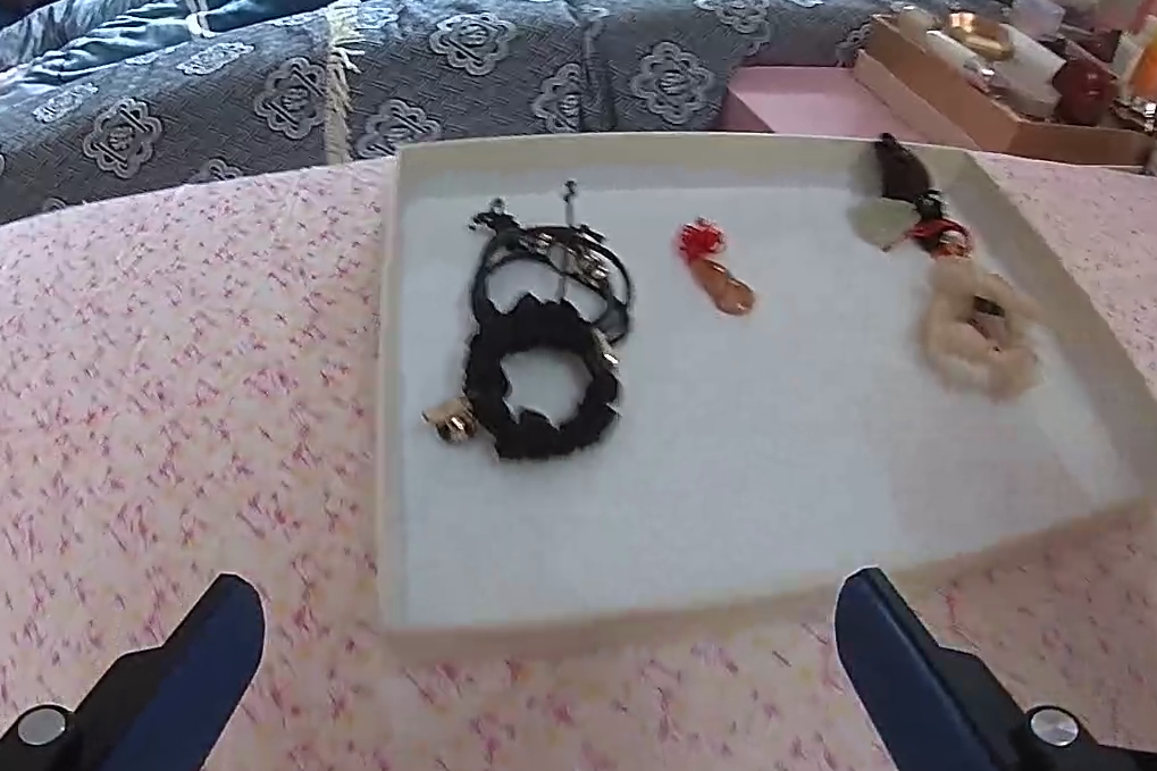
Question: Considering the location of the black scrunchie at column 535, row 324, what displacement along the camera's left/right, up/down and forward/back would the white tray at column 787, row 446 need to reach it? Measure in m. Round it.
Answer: 0.10 left, 0.05 up, 0.01 forward

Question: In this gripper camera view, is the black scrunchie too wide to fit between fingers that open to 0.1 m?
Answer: No.

